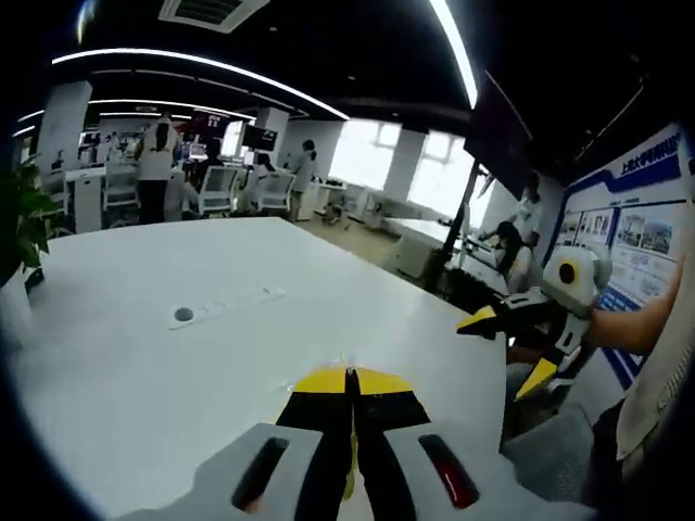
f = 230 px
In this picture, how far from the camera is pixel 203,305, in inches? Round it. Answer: 16 inches
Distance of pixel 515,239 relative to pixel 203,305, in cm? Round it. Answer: 202 centimeters
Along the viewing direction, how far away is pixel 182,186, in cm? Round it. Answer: 213 centimeters
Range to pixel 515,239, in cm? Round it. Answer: 153 centimeters
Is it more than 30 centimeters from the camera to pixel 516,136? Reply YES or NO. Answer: YES
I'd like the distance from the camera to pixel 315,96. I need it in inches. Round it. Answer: 157 inches
